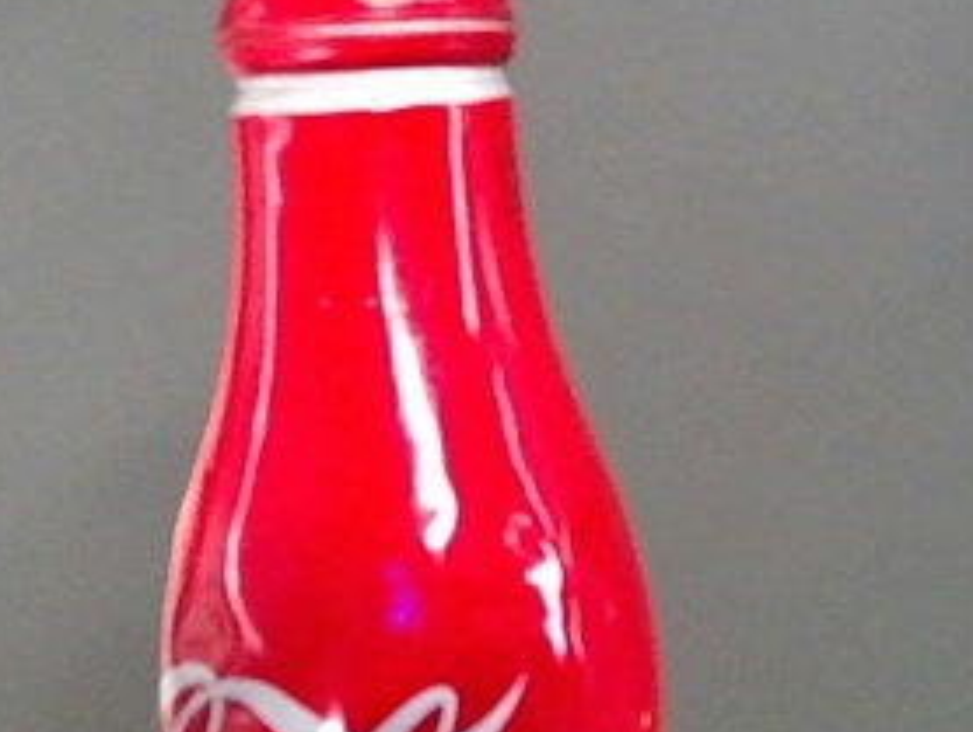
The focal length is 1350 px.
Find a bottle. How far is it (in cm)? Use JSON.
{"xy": [407, 698], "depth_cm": 12.1}
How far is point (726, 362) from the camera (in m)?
0.56
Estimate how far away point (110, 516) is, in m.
0.54
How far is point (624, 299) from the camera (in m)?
0.55
